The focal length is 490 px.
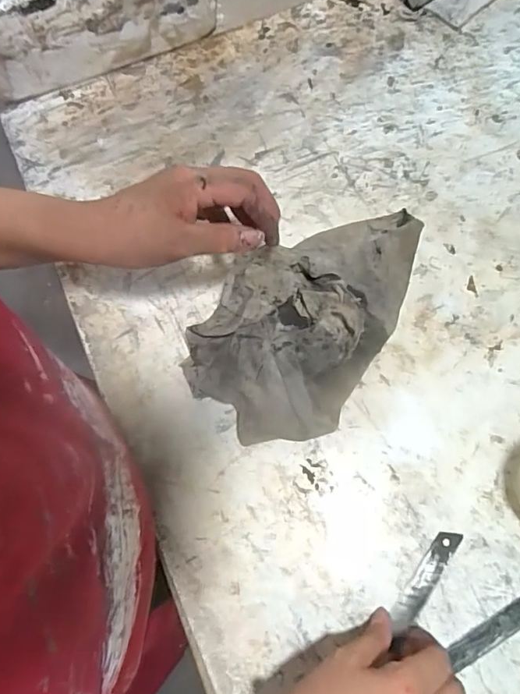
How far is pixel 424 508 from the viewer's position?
38.5 centimetres

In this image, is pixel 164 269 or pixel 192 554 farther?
pixel 164 269

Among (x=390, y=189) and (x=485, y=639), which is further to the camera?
(x=390, y=189)

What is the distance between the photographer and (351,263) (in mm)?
413

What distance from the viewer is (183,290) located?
451 mm

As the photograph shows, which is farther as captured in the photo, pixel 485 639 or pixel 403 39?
pixel 403 39

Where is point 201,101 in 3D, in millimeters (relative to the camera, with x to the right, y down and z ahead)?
(-60, -257, 512)

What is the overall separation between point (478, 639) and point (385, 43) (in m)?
0.570

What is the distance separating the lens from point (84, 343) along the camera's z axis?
443mm

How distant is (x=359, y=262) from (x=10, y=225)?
10.15 inches

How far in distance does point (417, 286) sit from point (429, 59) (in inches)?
10.49

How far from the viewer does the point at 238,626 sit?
1.228 ft

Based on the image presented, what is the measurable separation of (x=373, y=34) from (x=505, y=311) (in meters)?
0.342

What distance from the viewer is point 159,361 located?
1.425 ft

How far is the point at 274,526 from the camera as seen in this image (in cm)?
39.1

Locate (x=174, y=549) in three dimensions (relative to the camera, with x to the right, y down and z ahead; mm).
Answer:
(-65, 155, 391)

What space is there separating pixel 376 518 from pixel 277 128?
383 mm

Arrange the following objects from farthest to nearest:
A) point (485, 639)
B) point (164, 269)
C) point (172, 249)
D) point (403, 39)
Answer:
point (403, 39) → point (164, 269) → point (485, 639) → point (172, 249)

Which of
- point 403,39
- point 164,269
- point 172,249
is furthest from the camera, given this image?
point 403,39

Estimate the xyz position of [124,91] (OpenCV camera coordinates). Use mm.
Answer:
(-143, -272, 526)

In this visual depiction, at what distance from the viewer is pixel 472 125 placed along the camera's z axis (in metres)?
0.481

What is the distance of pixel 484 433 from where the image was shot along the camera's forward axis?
15.67 inches

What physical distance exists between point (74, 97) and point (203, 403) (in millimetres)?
358
